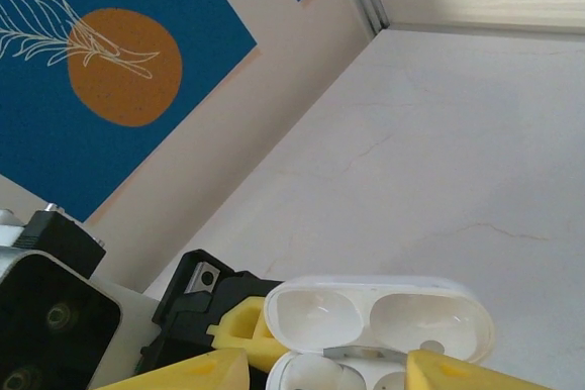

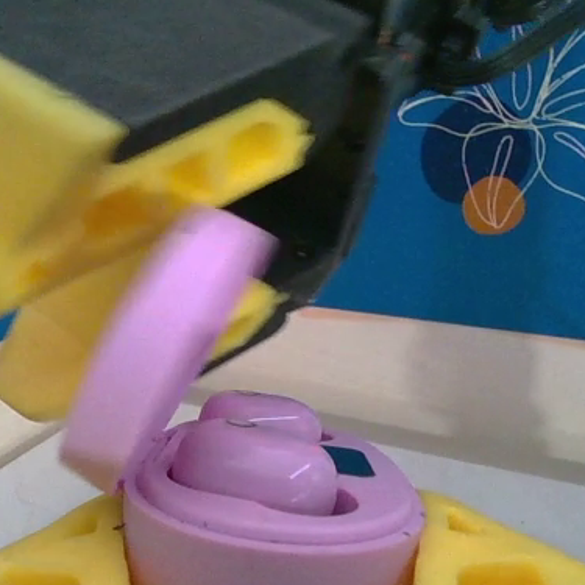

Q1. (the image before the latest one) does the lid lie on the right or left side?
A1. right

